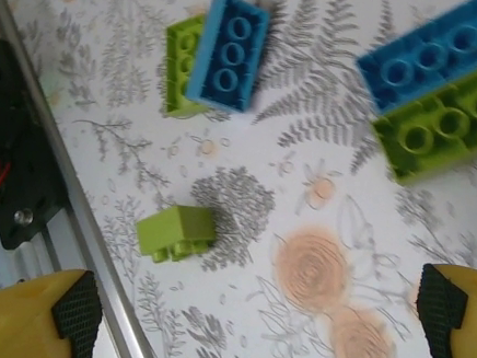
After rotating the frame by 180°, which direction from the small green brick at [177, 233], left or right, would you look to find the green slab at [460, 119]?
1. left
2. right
1.
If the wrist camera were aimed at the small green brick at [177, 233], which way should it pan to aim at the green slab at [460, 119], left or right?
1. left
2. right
2.
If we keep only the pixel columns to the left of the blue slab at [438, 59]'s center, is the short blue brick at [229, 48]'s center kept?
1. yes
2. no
1.
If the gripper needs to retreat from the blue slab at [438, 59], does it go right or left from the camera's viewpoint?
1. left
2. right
1.
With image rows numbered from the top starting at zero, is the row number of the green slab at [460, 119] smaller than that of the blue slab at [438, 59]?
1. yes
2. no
2.
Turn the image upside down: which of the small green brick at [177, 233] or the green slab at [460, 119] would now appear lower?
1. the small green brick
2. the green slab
2.
